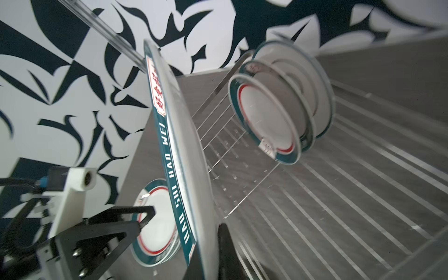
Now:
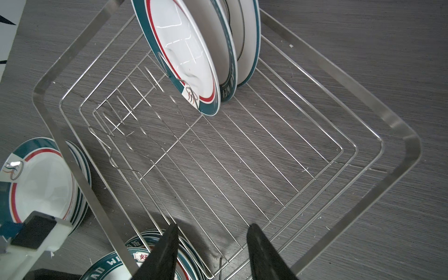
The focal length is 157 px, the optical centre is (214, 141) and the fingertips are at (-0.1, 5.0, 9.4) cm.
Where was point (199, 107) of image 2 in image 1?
[276, 157]
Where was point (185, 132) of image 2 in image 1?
[264, 178]
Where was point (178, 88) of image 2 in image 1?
[256, 142]
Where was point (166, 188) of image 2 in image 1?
[247, 229]
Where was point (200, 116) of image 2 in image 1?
[276, 165]
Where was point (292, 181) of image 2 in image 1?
[397, 239]
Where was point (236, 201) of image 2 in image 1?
[323, 253]
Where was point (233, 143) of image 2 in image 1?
[313, 189]
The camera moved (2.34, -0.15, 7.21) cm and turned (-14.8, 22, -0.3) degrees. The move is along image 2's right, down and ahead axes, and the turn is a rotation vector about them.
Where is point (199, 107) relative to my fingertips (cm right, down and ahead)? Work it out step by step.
Match in image 1: (276, 157)
Lens distortion: small, but non-square pixels can throw off triangulation
Estimated depth ≈ 26.9 cm
Right of the camera ≈ -2.5 cm
Down from the camera ≈ -5.4 cm
Offset = (right, down, depth) - fingertips = (-2.5, -5.4, 26.9) - (-0.1, 5.0, 9.4) = (-2.4, -10.4, 17.5) cm
Between the fingers? no
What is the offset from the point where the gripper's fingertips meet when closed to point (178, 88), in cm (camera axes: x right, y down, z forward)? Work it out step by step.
Match in image 1: (256, 142)
Lens distortion: small
With the camera's turn undone = (256, 142) rotated by (14.8, -22, 0.3) degrees = (195, 101)
Shift in x = 195 - 178 = 17 px
Pixels from centre = 195 - 214 = -19 px
Depth = (focal length × move right - pixels from centre × move ahead) / shift = (157 × 2.34 - (-19) × 7.21) / 17 = (367.38 - (-136.99)) / 17 = 504.37 / 17 = 29.7 cm
Right of the camera ≈ -6.8 cm
Down from the camera ≈ -9.3 cm
Offset = (right, down, depth) - fingertips = (-6.8, -9.3, 29.7) - (-0.1, 5.0, 9.4) = (-6.7, -14.3, 20.3) cm
Between the fingers? no
